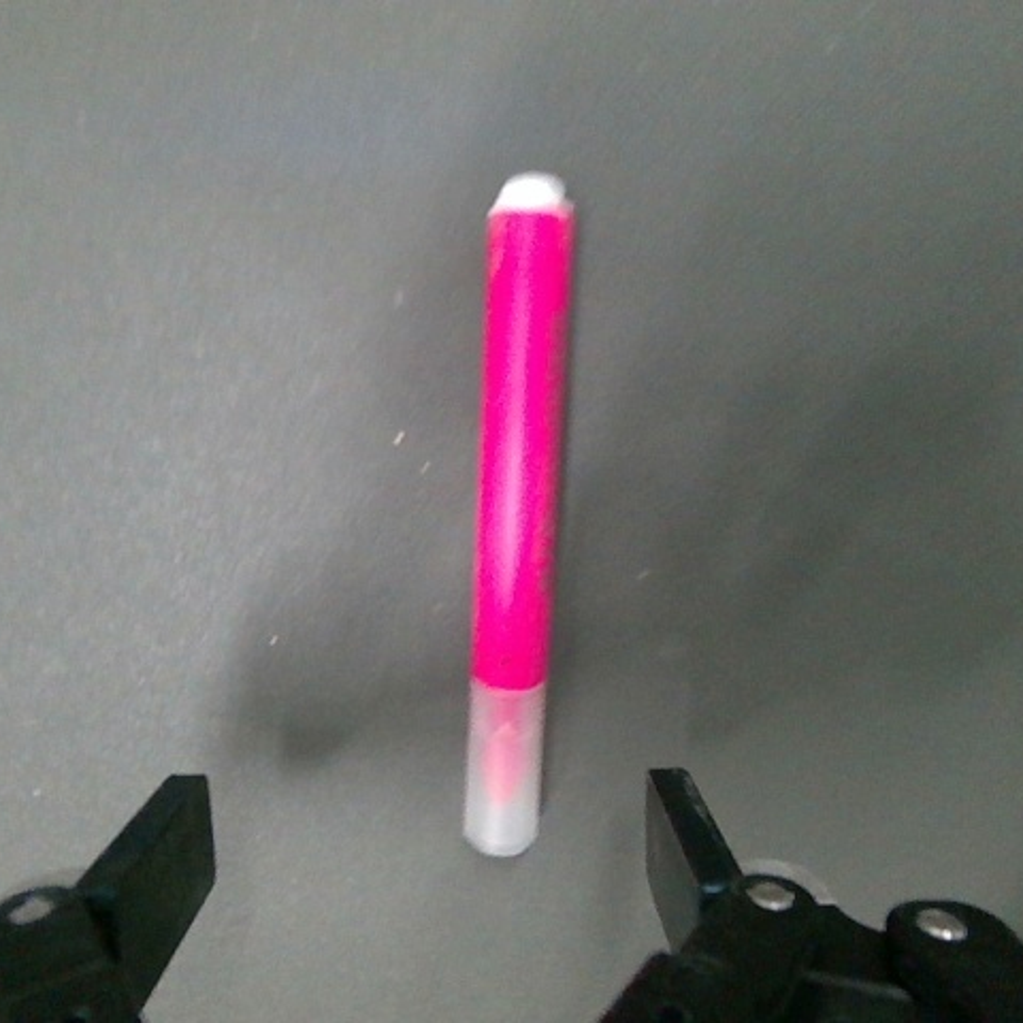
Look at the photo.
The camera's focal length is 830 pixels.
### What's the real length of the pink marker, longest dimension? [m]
Roughly 0.14 meters

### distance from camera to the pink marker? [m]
Roughly 0.15 meters

